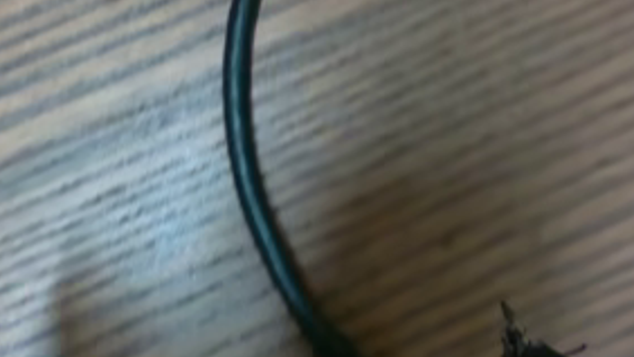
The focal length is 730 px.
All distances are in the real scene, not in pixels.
The segment joining point [619, 167] and point [471, 252] has a length of 3.1 cm.
In this image, the depth of point [471, 252] is roughly 13.6 cm.
The range from the camera to point [187, 176] is 13.5 cm.
In this image, the depth of point [619, 167] is roughly 13.8 cm.
Looking through the camera, point [471, 353] is about 13.5 cm away.
In camera coordinates, point [230, 120] has a depth of 13.3 cm.
